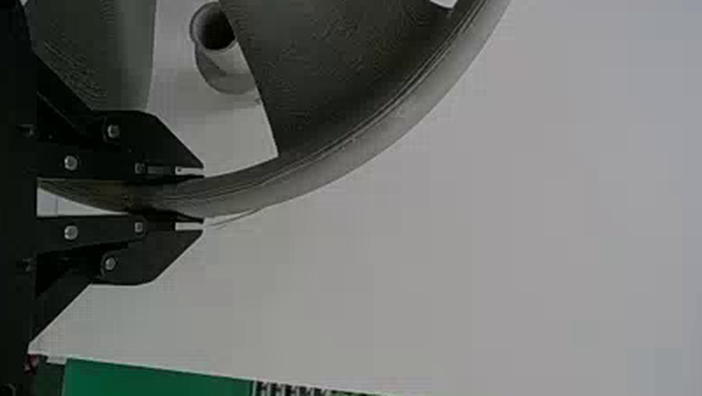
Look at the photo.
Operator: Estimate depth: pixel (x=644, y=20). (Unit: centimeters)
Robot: ~34.9 cm
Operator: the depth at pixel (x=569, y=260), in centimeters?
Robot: ~35.2 cm
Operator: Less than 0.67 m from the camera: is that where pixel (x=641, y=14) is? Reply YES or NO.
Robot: YES
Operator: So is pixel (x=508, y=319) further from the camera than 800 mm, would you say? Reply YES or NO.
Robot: NO
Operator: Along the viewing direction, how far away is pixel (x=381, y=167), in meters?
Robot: ~0.363 m
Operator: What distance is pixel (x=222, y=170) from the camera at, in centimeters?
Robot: ~37.3 cm
